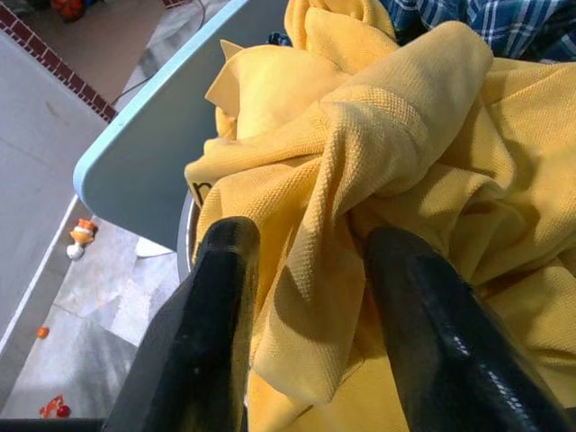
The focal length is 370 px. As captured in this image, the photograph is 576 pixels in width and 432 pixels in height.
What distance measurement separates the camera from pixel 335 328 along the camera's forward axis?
0.10 m

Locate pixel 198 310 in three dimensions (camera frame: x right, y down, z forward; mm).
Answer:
(-16, 16, 63)

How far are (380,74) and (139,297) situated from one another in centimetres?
101.8

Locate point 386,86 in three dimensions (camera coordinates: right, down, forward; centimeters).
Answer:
(2.8, -3.8, 10.5)

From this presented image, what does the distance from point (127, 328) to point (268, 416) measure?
95.7 cm

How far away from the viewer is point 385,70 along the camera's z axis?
112 mm

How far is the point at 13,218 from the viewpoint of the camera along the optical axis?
1.02 m

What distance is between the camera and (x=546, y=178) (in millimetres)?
145

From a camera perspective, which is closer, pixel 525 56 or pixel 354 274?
pixel 354 274

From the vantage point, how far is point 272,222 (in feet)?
0.36

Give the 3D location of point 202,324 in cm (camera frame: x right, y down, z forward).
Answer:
(-1.5, 1.8, 6.1)

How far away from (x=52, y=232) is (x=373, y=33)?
3.958 ft

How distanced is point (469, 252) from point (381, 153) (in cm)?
6.3

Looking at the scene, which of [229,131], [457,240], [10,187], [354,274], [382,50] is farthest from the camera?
[10,187]

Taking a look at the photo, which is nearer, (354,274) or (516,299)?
(354,274)

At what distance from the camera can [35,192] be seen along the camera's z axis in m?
1.06

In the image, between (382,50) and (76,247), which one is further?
(76,247)

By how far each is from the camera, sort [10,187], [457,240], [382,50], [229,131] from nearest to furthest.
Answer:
[457,240]
[382,50]
[229,131]
[10,187]

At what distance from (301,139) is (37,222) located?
1.21 m

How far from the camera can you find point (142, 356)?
0.197 feet

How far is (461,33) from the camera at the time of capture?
13.5 centimetres

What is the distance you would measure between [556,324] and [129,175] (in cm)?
34.0

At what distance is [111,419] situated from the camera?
54 millimetres
